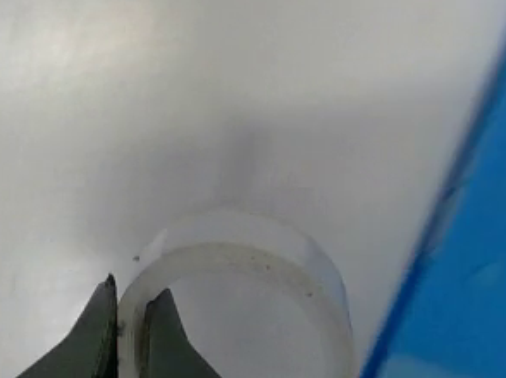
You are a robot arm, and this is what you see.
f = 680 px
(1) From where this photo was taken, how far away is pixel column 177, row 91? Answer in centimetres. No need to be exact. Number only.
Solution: 24
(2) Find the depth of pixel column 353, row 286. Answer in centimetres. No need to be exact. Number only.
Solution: 25
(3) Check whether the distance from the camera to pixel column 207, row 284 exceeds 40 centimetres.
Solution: no
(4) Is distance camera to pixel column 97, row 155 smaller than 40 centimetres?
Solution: yes
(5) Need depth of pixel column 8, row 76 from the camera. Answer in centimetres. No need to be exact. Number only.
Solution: 23
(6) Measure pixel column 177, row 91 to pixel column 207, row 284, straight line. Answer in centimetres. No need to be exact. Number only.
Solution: 7
